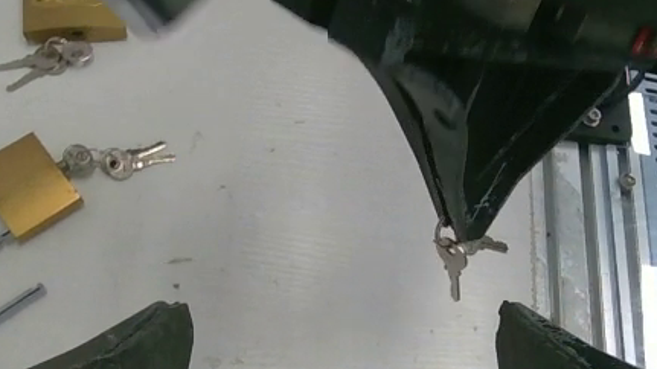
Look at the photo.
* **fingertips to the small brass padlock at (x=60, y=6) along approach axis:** 0.300 meters.
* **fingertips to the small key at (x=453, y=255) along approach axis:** 0.064 meters.
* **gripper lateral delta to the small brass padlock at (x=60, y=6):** Left: 0.195 meters.
